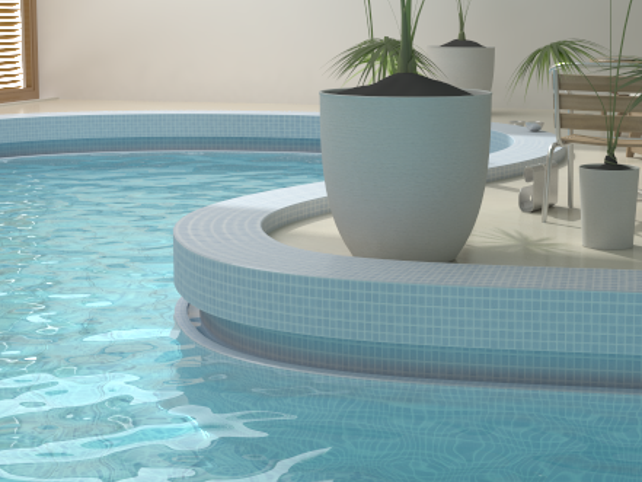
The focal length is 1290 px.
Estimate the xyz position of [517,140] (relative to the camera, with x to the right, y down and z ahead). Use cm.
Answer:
(136, -69, 885)

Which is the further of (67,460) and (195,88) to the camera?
(195,88)

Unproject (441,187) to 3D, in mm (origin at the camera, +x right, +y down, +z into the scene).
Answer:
(438, -195, 4663)

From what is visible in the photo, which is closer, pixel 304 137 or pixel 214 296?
pixel 214 296

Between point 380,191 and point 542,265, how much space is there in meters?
0.69

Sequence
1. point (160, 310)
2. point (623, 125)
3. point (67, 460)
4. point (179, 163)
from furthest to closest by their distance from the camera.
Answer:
point (179, 163) → point (623, 125) → point (160, 310) → point (67, 460)

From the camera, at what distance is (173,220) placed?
7.61 m

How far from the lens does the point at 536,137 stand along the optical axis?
9054mm

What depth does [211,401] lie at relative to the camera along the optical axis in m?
4.08

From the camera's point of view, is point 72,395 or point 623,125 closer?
point 72,395

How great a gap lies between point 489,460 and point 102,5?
11.4 m

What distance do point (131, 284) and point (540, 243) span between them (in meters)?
1.83

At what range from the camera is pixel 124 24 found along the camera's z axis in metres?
14.0

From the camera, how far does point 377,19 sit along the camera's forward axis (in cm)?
1326

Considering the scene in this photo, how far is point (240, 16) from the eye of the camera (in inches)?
538

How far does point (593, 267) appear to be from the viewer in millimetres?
4793

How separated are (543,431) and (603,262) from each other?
131cm

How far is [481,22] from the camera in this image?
1298 cm

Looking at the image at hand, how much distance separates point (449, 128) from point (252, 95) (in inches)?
366

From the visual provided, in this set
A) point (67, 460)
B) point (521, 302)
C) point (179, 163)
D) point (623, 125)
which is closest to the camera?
point (67, 460)

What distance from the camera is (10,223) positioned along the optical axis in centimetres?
754

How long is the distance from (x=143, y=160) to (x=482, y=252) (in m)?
5.99

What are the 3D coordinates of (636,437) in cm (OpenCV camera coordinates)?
(90, 56, 366)
